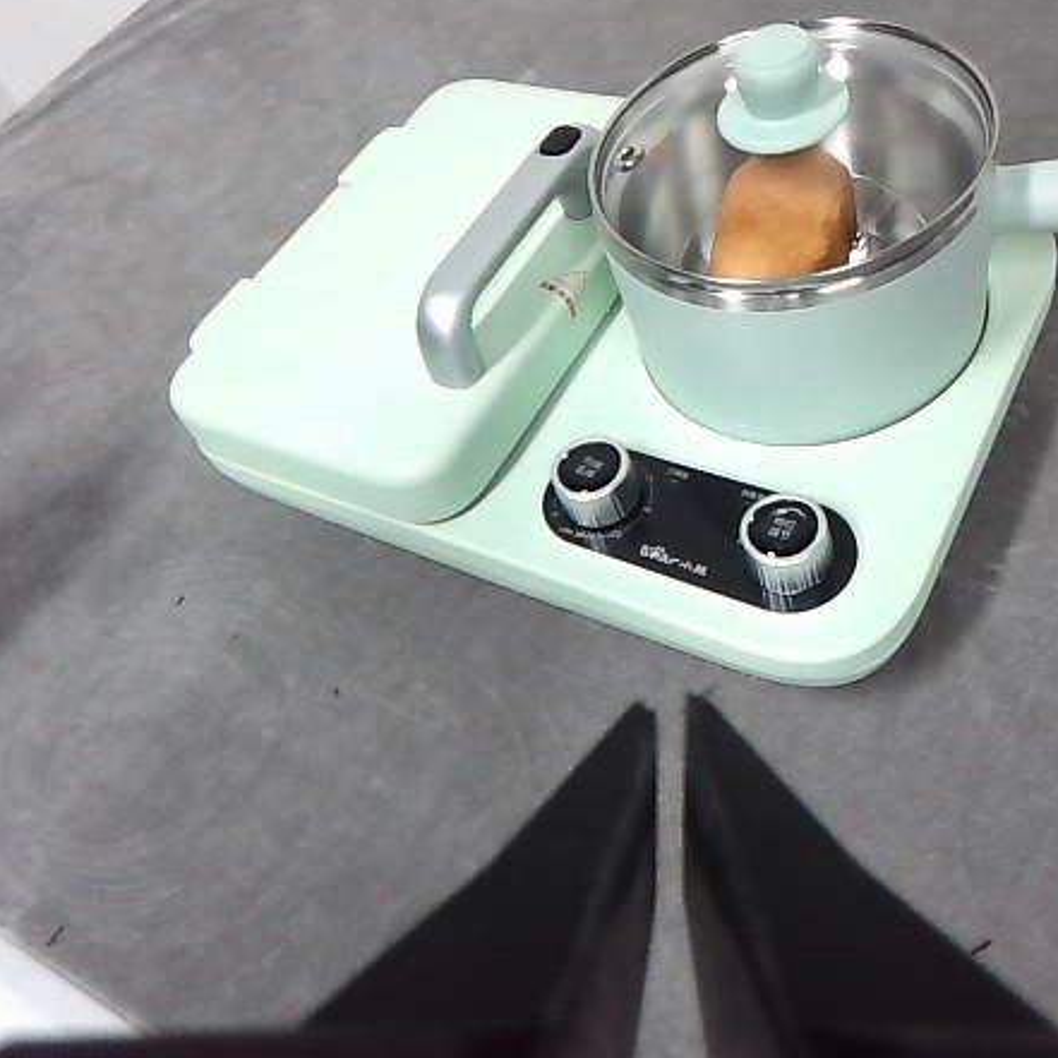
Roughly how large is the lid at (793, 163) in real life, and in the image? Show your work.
Real size: about 15.1 cm
Edge pixels: (601, 211), (994, 113)
Size in pixels = sqrt((994 - 601)^2 + (211 - 113)^2) = 405 px
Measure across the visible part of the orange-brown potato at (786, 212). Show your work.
Real size: about 4.9 cm
Edge pixels: (723, 212), (852, 212)
Size in pixels = 852 - 723 = 129 px
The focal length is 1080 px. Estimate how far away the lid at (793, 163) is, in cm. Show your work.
Depth = focal length * real size / size in pixels = 1080 * 15.1 / 405 = 40.3 cm
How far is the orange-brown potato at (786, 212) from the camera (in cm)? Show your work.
Depth = focal length * real size / size in pixels = 1080 * 4.9 / 129 = 41.0 cm
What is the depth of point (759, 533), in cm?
40.2
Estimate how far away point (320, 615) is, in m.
0.508
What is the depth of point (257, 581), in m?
0.528
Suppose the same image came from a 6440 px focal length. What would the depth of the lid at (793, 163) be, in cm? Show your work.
Depth = focal length * real size / size in pixels = 6440 * 15.1 / 405 = 240.1 cm
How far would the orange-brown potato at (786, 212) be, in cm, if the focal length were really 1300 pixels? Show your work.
Depth = focal length * real size / size in pixels = 1300 * 4.9 / 129 = 49.4 cm
